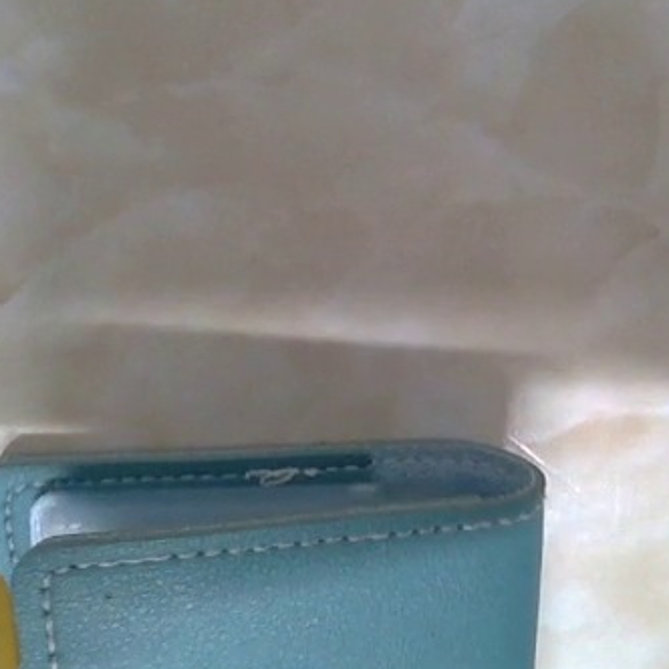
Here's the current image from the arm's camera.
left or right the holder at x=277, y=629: left
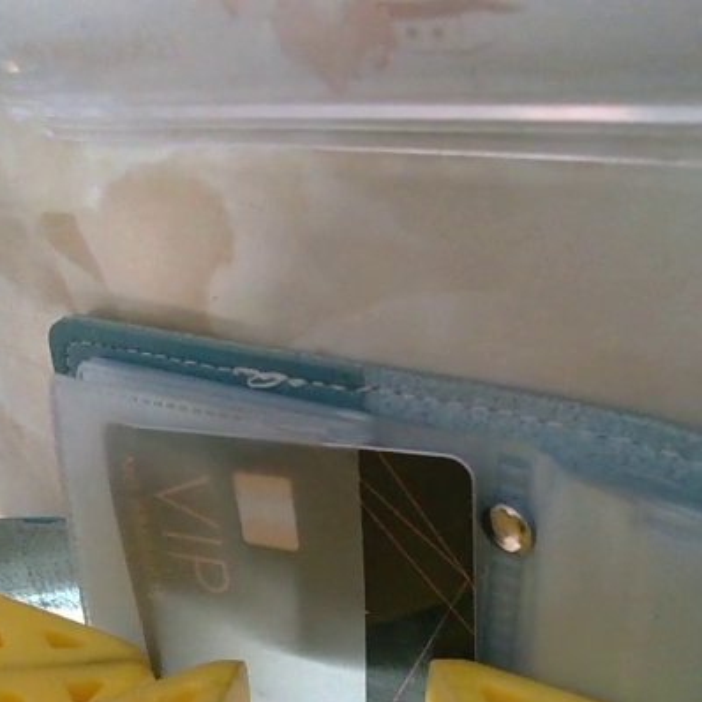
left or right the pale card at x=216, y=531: left
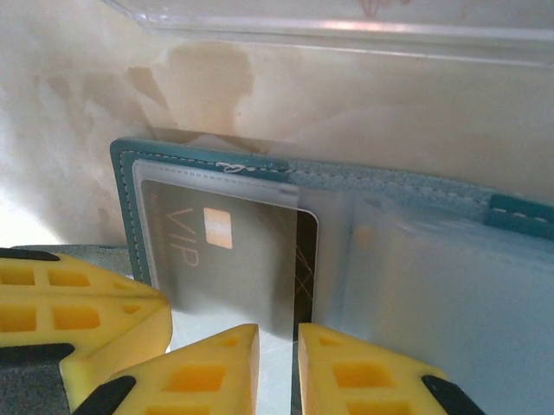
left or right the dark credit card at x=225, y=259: left
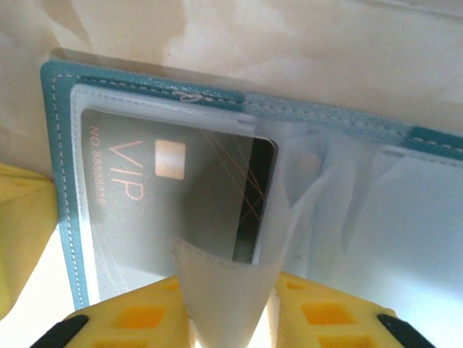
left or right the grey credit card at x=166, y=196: left
